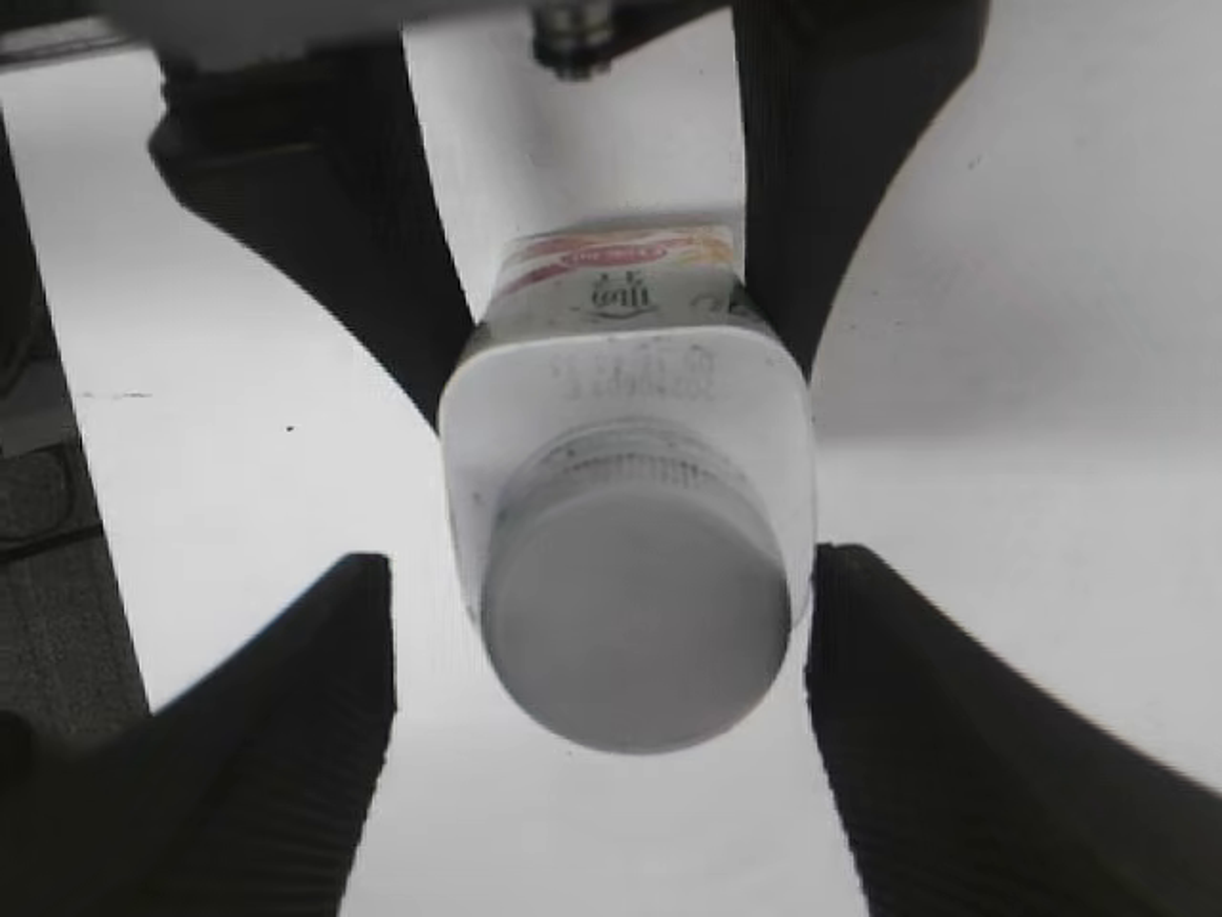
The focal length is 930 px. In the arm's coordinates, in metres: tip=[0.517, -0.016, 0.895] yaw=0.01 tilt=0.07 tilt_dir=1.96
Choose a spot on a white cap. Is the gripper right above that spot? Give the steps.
White cap: pixel (634, 616)
Spot straight below the gripper: (606, 620)
Gap right in the picture ≈ 0.004 m
Gap up in the picture ≈ 0.006 m
Picture right, in the arm's axes = (cos(yaw), sin(yaw)) = (cos(0.01), sin(0.01)) = (1.000, 0.010)
Picture up, in the arm's axes = (-sin(yaw), cos(yaw)) = (-0.010, 1.000)
Move = gap right * picture right + gap up * picture up = 0.004 * (1.000, 0.010) + 0.006 * (-0.010, 1.000) = (0.004, 0.006) m
Target = tip + move = (0.517, -0.016) + (0.004, 0.006) = (0.521, -0.010) m
Length of the move = sqrt(0.004^2 + 0.006^2) = 0.007 m
Lined up (within 0.02 m)? 0.007 < 0.02, so yes
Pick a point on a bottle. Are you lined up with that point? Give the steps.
Bottle: pixel (631, 438)
Spot straight below the gripper: (606, 620)
Gap right in the picture ≈ 0.003 m
Gap up in the picture ≈ 0.022 m
Picture right, in the arm's axes = (cos(yaw), sin(yaw)) = (cos(0.01), sin(0.01)) = (1.000, 0.010)
Picture up, in the arm's axes = (-sin(yaw), cos(yaw)) = (-0.010, 1.000)
Move = gap right * picture right + gap up * picture up = 0.003 * (1.000, 0.010) + 0.022 * (-0.010, 1.000) = (0.003, 0.022) m
Target = tip + move = (0.517, -0.016) + (0.003, 0.022) = (0.520, 0.006) m
Length of the move = sqrt(0.003^2 + 0.022^2) = 0.022 m
Lined up (within 0.02 m)? 0.022 >= 0.02, so no
